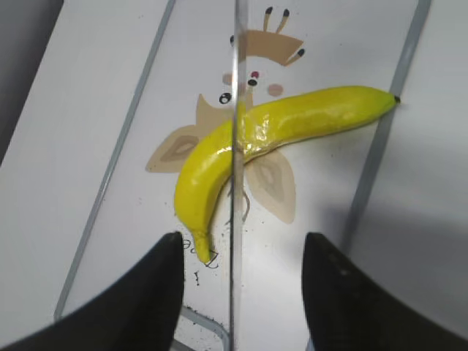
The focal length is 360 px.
In the end effector frame, the vertical misalignment between the approach axis and the thin blade at 238,110 is 14 mm up.
The approach depth from the fingertips to the banana at 292,124 is about 138 mm.
The lateral move that lines the hand up with the banana at 292,124 is 36 mm right.
Counting only the direction the gripper points, the thin blade at 238,110 is ahead of the jaw tips by 180 mm.
Laterally, the thin blade at 238,110 lies away from the gripper tips by 1 mm left.
